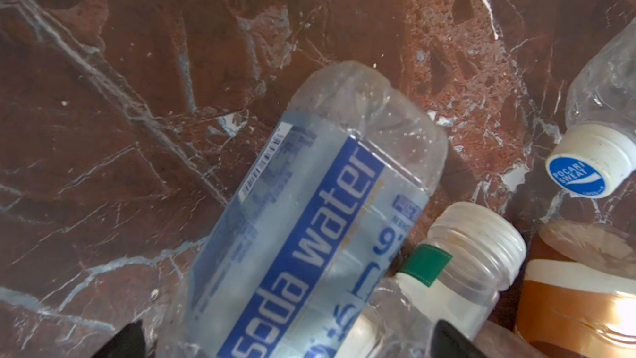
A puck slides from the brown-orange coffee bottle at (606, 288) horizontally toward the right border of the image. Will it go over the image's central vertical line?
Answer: no
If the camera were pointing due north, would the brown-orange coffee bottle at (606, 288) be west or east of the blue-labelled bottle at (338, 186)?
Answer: east
